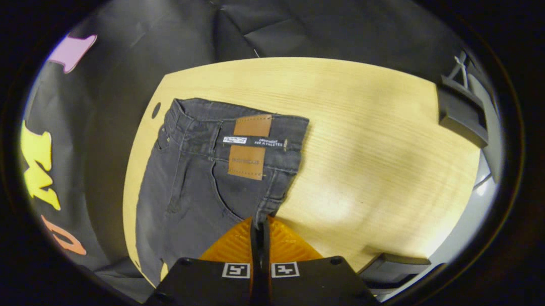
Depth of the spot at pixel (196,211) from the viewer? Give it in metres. Roughly 0.179 m.
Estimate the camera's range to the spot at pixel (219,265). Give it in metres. Roughly 0.060 m.
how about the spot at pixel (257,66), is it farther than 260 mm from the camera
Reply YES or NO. NO.
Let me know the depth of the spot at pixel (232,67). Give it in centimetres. Roughly 20.9 cm.
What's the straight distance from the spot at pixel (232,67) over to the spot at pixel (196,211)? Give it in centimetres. Roughly 23.9 cm.
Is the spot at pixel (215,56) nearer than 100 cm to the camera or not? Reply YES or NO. YES.
